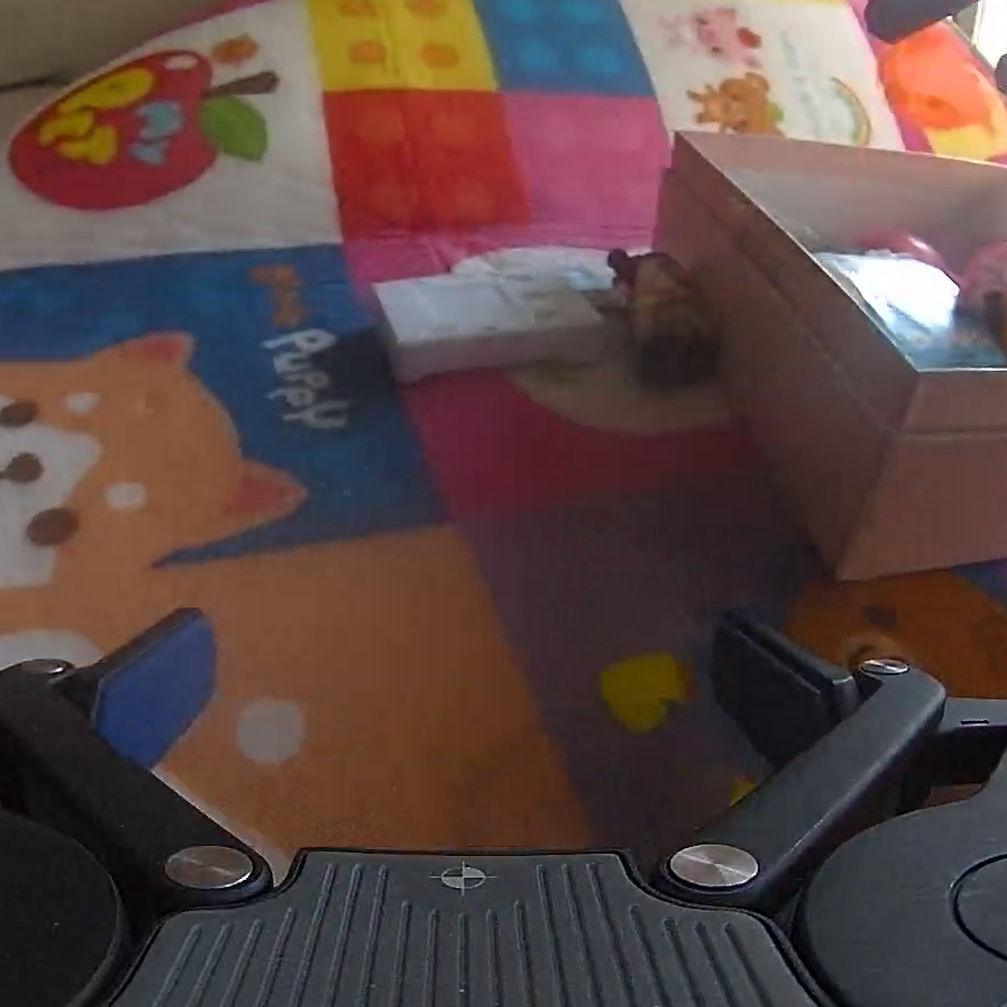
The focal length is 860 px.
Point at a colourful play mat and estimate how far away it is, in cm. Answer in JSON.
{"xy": [412, 149], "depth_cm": 41.6}
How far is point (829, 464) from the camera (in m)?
0.220
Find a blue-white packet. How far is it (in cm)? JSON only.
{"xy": [916, 303], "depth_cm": 25.7}
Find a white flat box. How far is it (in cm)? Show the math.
Pixel: (492, 326)
Edge pixels: (383, 333), (594, 309)
Span in pixels = √((594 - 383)² + (333 - 309)²) = 212 px
Real span ≈ 7.7 cm
Depth = focal length × real span / span in pixels = 860 × 7.7 / 212 = 31.2 cm
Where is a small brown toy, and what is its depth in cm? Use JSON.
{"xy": [664, 315], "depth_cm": 29.1}
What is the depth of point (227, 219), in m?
0.376
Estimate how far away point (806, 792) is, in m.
0.071
